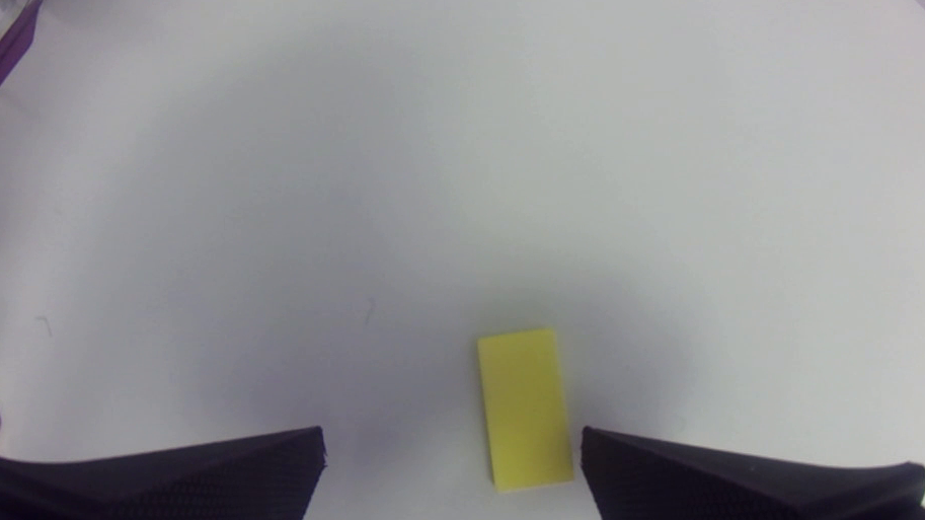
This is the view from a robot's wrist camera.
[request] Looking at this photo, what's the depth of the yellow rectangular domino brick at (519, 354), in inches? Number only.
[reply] 4.9
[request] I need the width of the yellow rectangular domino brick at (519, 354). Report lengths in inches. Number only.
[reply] 0.8
